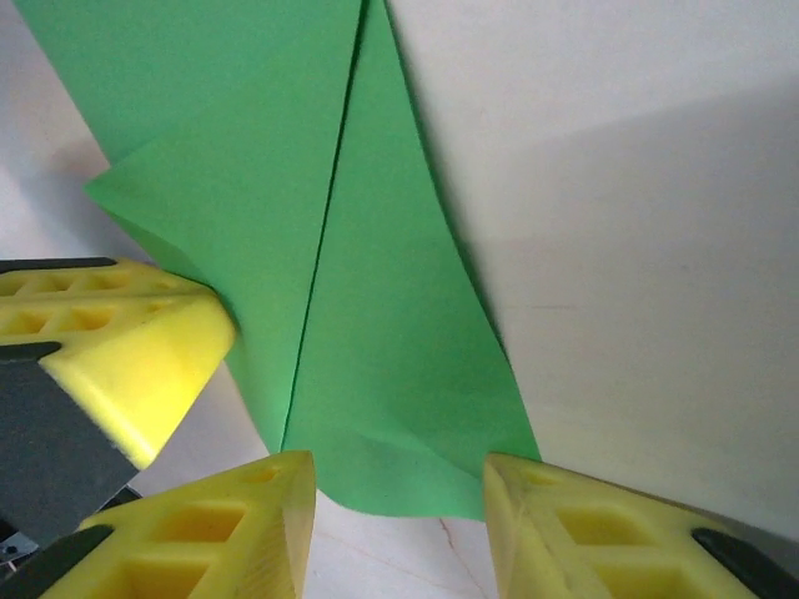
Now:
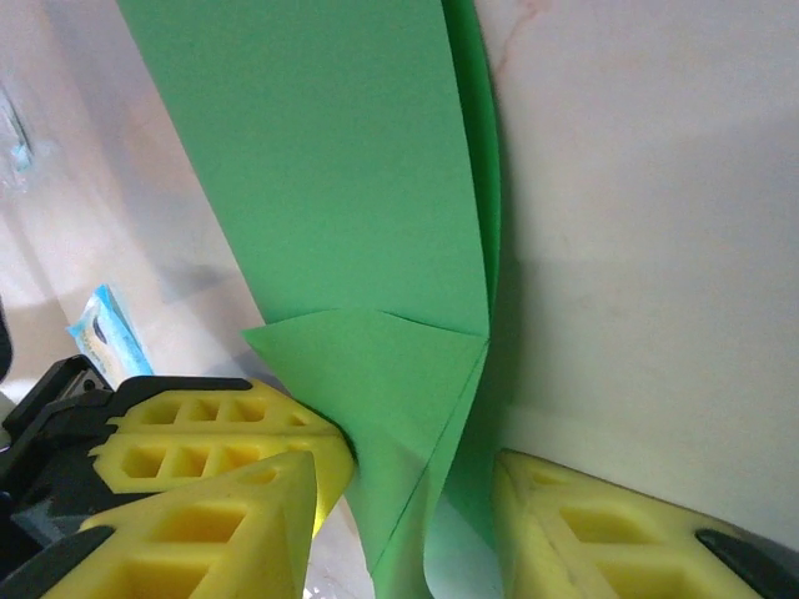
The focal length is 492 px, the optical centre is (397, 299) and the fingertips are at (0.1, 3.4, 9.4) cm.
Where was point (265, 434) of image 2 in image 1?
[124, 297]
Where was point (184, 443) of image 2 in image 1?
[23, 309]
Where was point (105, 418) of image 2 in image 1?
out of view
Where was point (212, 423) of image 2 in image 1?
[62, 292]
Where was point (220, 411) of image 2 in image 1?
[74, 283]
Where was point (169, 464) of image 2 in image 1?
[1, 326]
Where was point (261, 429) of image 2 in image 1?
[120, 294]
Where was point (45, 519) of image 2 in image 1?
out of view
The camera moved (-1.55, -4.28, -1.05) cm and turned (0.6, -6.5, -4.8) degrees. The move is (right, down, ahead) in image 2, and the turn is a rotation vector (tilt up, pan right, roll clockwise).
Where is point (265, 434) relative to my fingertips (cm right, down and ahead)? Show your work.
Same point in image 1: (124, 297)
Lens distortion: small
Without the rotation = (124, 297) rotated by (-0.6, 6.5, 4.8) degrees = (194, 283)
Disparity in y = 283 - 434 = -151 px
Pixels from centre = 283 - 299 = -16 px
Depth = (focal length * move down - pixels from centre * move ahead) / disparity = (492 * (-4.28) - (-16) * (-1.05)) / (-151) = (-2105.76 - 16.8) / (-151) = -2122.56 / (-151) = 14.1 cm
Right of the camera = (x - centre x) * depth / focal length = (265 - 397) * 14.1 / 492 = -3.8 cm
Down from the camera = (y - centre y) * depth / focal length = (434 - 299) * 14.1 / 492 = 3.9 cm
From the fingertips = (right, down, depth) - fingertips = (-3.8, 3.9, 14.1) - (0.1, 3.4, 9.4) = (-3.9, 0.5, 4.7) cm
Between the fingers? no
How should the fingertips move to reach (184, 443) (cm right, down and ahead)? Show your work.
Same point in image 1: (23, 309)
Lens distortion: small
Without the rotation = (23, 309) rotated by (-0.6, 6.5, 4.8) degrees = (105, 286)
Disparity in y = 286 - 443 = -157 px
Pixels from centre = 286 - 299 = -13 px
Depth = (focal length * move down - pixels from centre * move ahead) / disparity = (492 * (-4.28) - (-13) * (-1.05)) / (-157) = (-2105.76 - 13.65) / (-157) = -2119.41 / (-157) = 13.5 cm
Right of the camera = (x - centre x) * depth / focal length = (184 - 397) * 13.5 / 492 = -5.8 cm
Down from the camera = (y - centre y) * depth / focal length = (443 - 299) * 13.5 / 492 = 4.0 cm
From the fingertips = (right, down, depth) - fingertips = (-5.8, 4.0, 13.5) - (0.1, 3.4, 9.4) = (-5.9, 0.6, 4.1) cm
Between the fingers? no
